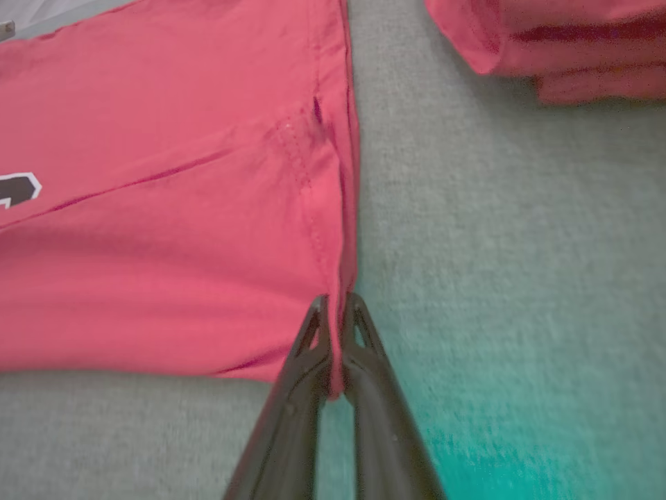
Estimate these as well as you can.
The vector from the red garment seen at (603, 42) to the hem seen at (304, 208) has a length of 10.0 centimetres.
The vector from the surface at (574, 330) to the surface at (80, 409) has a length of 15.8 centimetres.
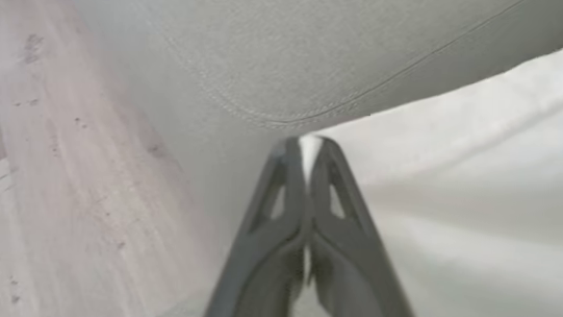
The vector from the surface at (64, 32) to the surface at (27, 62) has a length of 12.4 centimetres.
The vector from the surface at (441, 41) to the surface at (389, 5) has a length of 6.1 centimetres.
